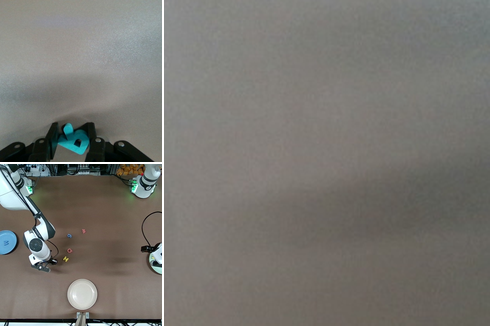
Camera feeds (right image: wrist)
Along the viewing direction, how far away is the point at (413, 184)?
roughly 36.0 cm
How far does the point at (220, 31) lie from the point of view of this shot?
roughly 32.8 cm
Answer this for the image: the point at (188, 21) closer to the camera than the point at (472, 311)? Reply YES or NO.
YES
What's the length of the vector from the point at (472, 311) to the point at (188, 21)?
roughly 24.5 cm
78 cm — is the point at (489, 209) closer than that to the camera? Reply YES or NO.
YES
